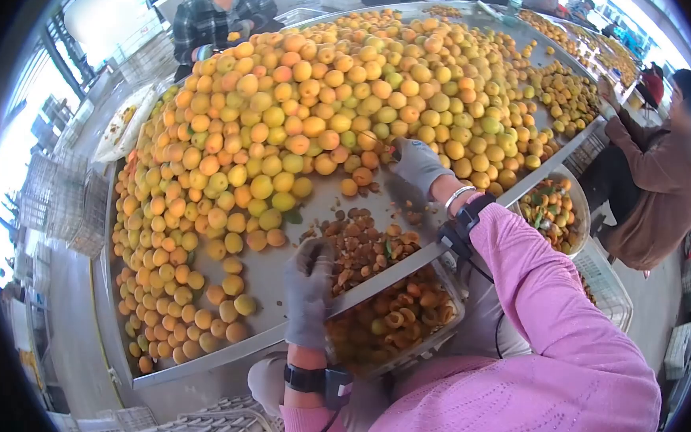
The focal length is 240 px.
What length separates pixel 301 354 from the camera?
10.66 inches

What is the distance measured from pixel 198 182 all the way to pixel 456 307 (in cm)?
68.0

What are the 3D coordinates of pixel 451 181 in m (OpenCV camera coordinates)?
(0.169, -0.056, 0.361)

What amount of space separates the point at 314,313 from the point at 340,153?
1.054ft

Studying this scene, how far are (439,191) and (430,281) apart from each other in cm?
29.7

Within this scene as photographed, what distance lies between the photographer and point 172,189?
44.8cm

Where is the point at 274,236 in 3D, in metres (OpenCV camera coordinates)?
(-0.137, 0.039, 0.455)

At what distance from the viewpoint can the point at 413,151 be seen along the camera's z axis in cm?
40.3

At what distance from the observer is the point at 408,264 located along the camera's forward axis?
39.6 centimetres

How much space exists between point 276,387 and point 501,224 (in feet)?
1.355

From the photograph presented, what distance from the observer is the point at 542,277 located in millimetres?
206

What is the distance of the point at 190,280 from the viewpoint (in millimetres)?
437

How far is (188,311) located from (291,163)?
1.274 ft

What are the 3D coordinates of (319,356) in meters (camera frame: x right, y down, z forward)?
(-0.037, 0.186, 0.284)

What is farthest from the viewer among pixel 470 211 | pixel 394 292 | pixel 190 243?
pixel 394 292

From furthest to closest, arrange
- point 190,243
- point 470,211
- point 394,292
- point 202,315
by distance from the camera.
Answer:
point 394,292
point 190,243
point 202,315
point 470,211

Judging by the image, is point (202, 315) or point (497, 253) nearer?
point (497, 253)

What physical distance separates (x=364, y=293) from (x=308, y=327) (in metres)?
0.130

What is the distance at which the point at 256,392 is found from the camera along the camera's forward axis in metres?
0.302

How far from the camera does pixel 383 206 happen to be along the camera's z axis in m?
0.488

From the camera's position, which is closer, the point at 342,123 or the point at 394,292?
the point at 342,123

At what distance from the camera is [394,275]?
1.280 ft
